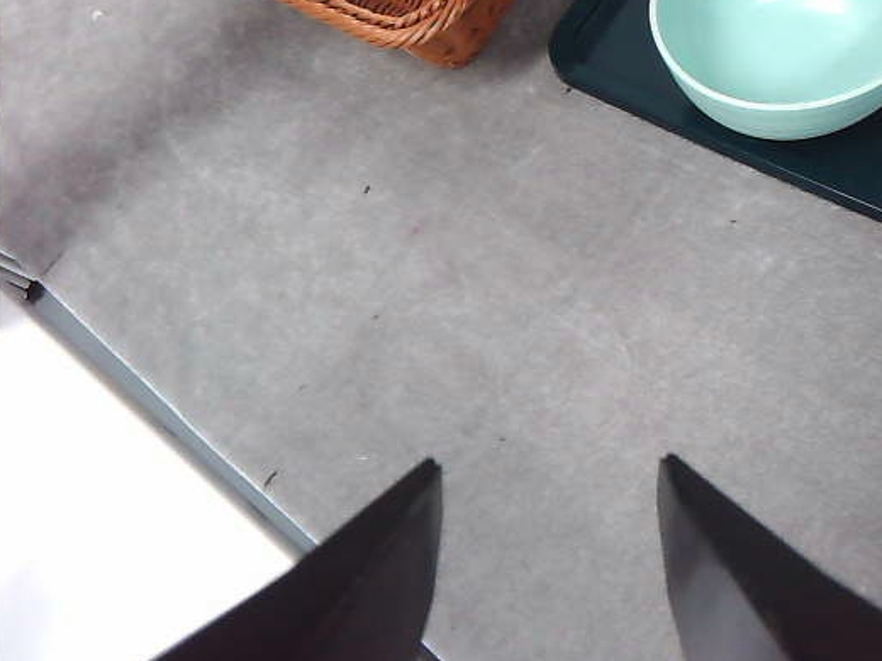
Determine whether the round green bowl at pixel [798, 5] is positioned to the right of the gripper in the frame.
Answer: yes
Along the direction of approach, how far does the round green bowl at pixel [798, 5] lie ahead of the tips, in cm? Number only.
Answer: 29.6
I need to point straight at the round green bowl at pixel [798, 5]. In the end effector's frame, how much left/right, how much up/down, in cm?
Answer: 12.2 right, 7.0 up
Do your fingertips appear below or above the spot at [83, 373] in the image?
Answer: below
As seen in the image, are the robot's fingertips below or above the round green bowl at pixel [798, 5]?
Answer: below
